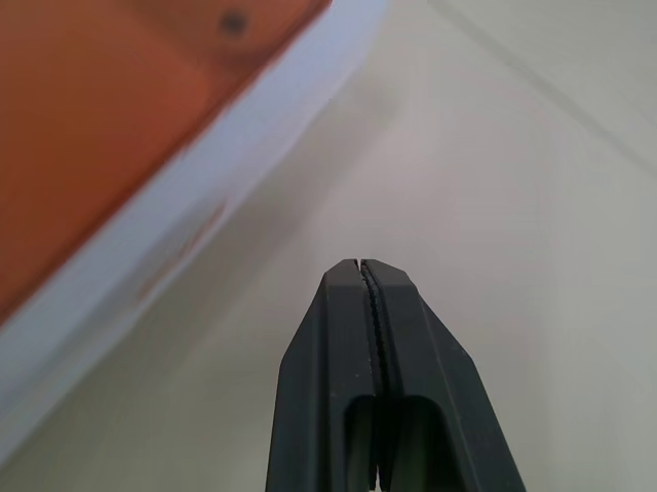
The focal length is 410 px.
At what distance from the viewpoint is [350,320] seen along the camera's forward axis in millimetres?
69

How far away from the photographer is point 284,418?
5.8 cm

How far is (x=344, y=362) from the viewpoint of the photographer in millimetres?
62

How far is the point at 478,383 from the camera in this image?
0.202 ft

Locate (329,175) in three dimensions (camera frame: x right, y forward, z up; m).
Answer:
(0.002, 0.135, 0.023)

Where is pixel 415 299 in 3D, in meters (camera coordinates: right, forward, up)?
(0.016, 0.072, -0.010)

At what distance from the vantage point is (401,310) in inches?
2.74

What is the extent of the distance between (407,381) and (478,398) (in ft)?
0.037

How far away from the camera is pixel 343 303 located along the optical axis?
0.072m

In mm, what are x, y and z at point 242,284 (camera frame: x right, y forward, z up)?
(-22, 110, -11)

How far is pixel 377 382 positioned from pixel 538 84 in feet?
0.625

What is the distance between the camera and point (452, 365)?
63mm

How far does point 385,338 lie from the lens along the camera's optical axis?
0.220 feet

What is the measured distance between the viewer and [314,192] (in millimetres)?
131
